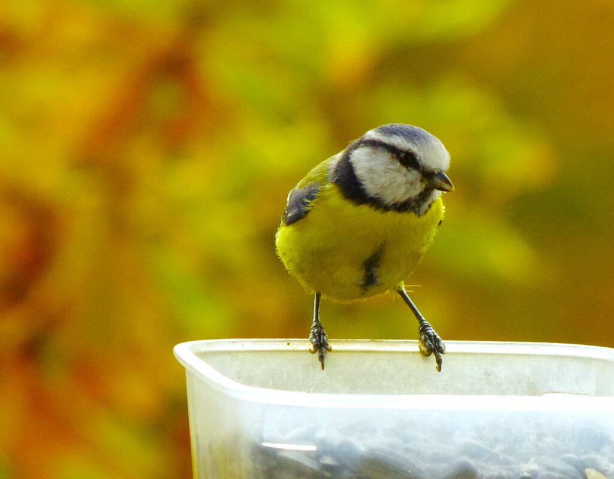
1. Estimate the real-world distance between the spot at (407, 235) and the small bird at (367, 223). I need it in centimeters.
About 1.2 cm.
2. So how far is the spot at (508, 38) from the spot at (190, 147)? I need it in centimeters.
About 11.5 cm.
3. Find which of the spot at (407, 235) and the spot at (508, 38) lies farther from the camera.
The spot at (508, 38).
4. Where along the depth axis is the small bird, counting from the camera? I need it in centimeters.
About 35.2 cm.
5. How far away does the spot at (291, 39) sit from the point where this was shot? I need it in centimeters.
About 40.2 cm.
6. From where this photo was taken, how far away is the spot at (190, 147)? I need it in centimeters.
About 40.7 cm.
